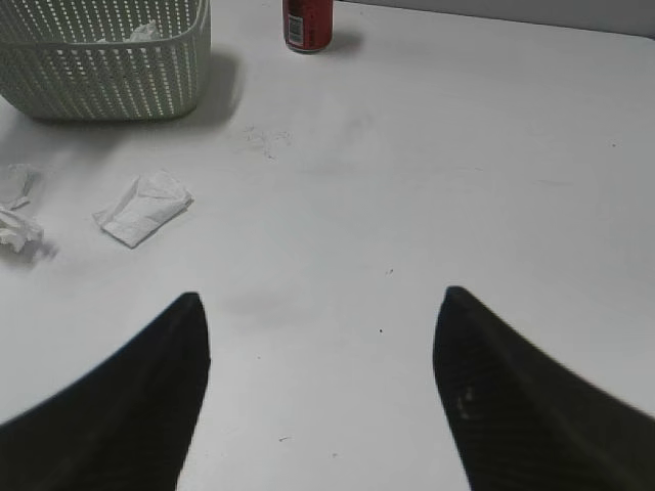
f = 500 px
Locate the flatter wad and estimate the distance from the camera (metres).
(144, 208), 0.404 m
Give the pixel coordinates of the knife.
I don't see a knife.
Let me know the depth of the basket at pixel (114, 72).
Approx. 0.427 m.
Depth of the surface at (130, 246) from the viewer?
Approx. 0.394 m.
